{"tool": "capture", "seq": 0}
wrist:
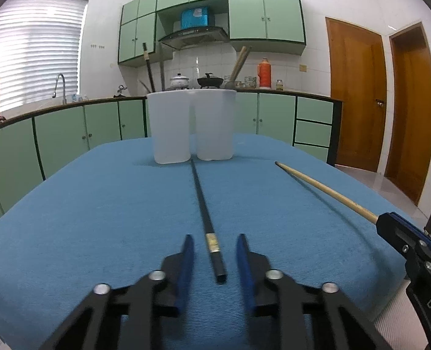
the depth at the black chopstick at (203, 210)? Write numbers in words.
Seventeen centimetres
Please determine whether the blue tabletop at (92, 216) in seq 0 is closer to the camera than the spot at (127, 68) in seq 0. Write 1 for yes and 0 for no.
1
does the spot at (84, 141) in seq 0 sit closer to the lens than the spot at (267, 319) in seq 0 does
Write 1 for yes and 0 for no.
0
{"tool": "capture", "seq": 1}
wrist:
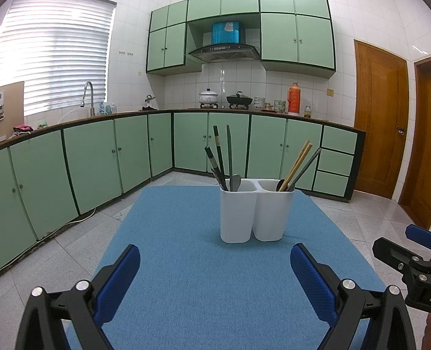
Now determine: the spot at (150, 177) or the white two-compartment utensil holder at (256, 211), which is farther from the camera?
The spot at (150, 177)
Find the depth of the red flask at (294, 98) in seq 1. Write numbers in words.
One hundred sixty centimetres
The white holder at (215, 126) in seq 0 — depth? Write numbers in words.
Thirty centimetres
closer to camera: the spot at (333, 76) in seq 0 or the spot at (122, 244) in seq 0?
The spot at (122, 244) in seq 0
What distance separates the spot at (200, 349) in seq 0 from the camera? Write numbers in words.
Six centimetres
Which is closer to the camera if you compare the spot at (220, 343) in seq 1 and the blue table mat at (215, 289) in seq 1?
The spot at (220, 343) in seq 1
